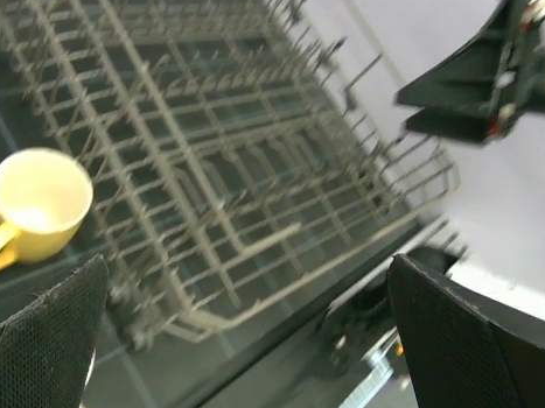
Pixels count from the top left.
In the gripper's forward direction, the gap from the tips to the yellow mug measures 20.7 centimeters.
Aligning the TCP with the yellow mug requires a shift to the left.
